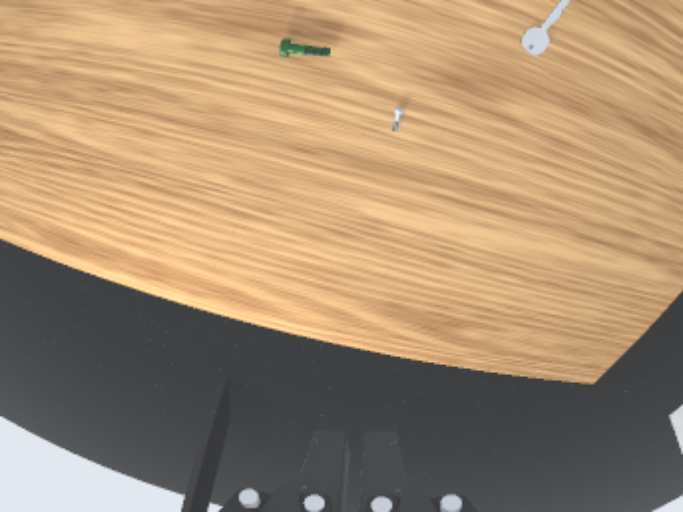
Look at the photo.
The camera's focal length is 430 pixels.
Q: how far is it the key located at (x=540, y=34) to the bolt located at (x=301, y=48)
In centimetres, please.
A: About 18.8 centimetres
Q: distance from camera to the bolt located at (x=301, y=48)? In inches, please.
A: About 11.9 inches
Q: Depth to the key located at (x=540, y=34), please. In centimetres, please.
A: About 27.2 centimetres
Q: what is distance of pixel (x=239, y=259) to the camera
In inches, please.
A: About 18.8 inches
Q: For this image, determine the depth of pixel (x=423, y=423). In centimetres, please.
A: About 196.3 centimetres
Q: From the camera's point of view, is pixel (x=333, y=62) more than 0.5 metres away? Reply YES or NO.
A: NO
